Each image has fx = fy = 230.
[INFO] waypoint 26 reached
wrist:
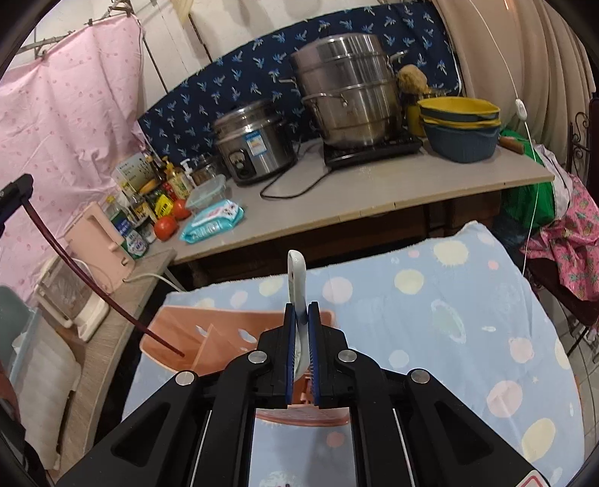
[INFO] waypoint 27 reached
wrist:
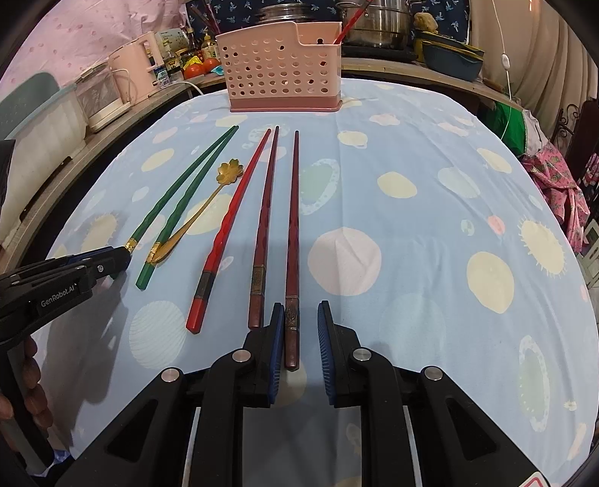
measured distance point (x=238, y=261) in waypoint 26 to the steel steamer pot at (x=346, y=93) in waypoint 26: 559 mm.
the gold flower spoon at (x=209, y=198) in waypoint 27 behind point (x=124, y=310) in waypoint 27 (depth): 63 mm.
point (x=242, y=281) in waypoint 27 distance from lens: 140 mm.
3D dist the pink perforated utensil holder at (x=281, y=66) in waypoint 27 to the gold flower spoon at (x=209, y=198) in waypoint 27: 231 mm.
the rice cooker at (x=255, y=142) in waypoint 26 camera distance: 675 mm.
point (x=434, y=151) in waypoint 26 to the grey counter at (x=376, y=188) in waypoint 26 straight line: 261 mm.
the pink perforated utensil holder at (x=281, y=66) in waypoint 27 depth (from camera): 265 mm.
